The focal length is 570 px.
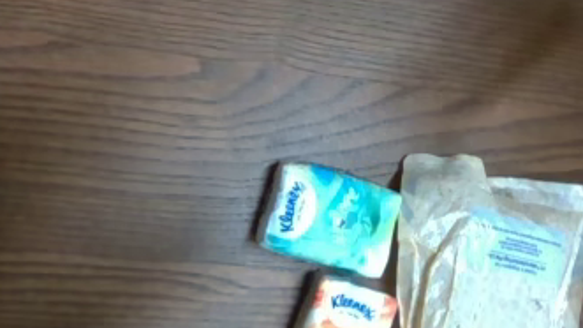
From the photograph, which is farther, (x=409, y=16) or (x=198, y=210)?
(x=409, y=16)

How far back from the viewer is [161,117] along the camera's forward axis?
0.337 metres

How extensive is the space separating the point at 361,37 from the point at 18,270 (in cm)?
24.8

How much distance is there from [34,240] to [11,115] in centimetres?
7.1

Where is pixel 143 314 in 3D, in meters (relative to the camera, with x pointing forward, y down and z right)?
(0.328, 0.088, -0.087)

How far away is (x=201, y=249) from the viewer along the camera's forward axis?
1.109 feet

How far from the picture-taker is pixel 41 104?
322 millimetres

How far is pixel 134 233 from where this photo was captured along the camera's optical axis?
33.0 cm

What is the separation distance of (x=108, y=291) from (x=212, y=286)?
0.060m

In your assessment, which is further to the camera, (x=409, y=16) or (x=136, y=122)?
(x=409, y=16)

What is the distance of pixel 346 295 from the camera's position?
33.0 centimetres

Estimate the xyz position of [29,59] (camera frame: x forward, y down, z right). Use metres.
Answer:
(0.322, -0.059, -0.148)

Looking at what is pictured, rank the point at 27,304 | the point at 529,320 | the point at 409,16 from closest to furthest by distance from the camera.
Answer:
the point at 27,304 → the point at 529,320 → the point at 409,16

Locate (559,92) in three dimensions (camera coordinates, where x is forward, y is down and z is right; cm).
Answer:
(40.0, -4.8, 18.3)

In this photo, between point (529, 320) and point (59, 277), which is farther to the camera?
point (529, 320)

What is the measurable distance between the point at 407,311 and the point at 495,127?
139 mm

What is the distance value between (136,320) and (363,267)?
0.136 m

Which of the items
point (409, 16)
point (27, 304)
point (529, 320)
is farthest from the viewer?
point (409, 16)

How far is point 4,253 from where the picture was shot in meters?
0.313

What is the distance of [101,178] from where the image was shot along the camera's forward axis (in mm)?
327

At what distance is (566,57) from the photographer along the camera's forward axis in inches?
15.83

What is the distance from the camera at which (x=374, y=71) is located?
36.9cm

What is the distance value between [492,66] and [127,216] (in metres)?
0.255
